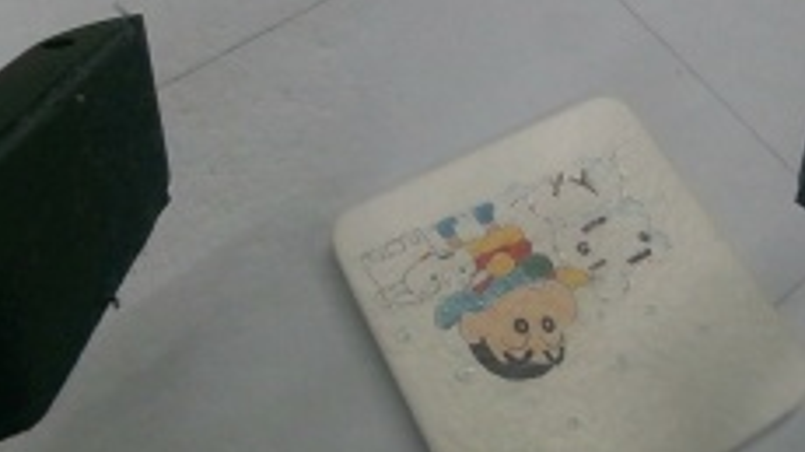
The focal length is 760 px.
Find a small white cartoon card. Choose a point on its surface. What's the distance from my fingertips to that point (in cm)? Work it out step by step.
Where the fingertips would meet: at (467, 97), depth ≈ 10.8 cm
Small white cartoon card: at (579, 331), depth ≈ 11.8 cm
Forward = object depth − fingertip depth = 11.8 − 10.8 = 1.0 cm
Right of the fingertips ≈ 1.8 cm
Down from the fingertips ≈ 3.6 cm
Distance = √(forward² + right² + down²) = √(1.0² + 1.8² + 3.6²) = 4.1 cm
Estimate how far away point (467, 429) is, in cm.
11.0
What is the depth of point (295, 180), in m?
0.131
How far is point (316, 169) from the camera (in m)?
0.132
